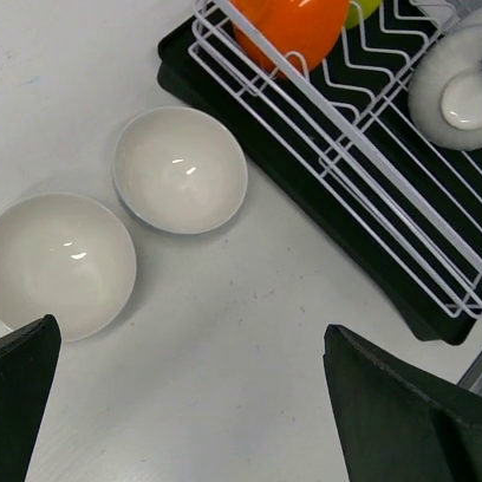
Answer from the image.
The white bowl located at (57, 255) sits 274 millimeters from the gripper's fingertips.
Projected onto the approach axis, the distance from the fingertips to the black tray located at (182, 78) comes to 338 millimeters.
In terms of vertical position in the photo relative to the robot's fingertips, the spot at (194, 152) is further up.
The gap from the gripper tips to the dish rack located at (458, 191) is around 445 millimeters.
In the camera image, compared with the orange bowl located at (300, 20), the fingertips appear lower.
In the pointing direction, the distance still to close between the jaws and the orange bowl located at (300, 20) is 306 millimeters.
